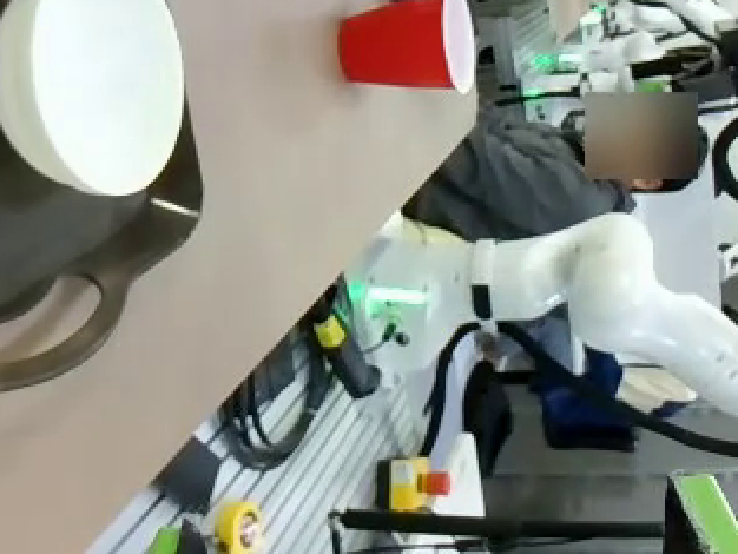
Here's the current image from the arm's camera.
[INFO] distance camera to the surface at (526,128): 213.2 centimetres
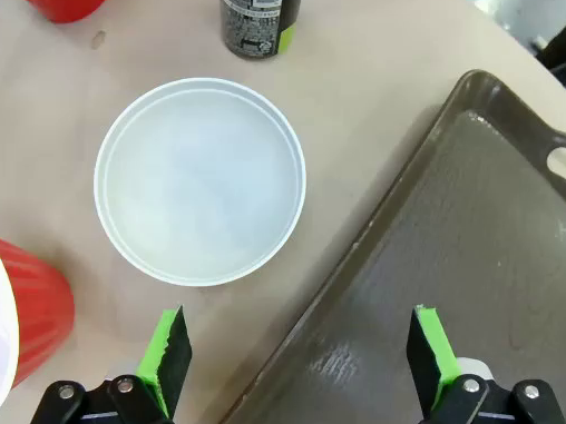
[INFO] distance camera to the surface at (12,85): 24.9 centimetres
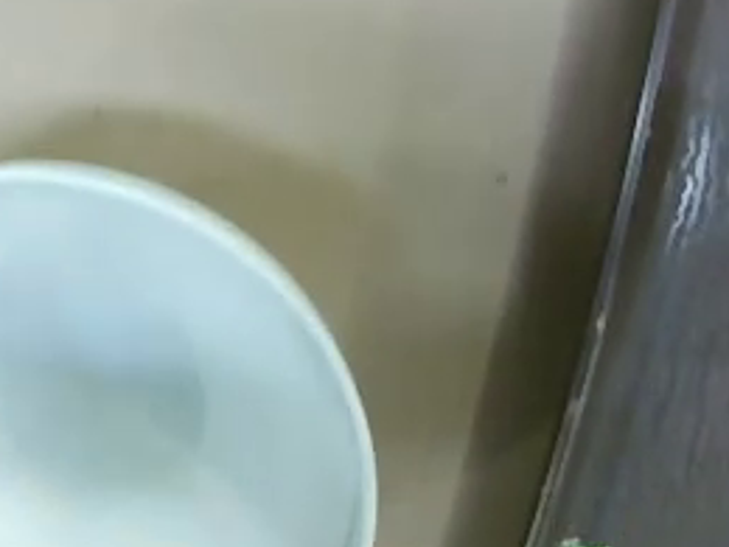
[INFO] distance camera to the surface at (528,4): 19.0 centimetres
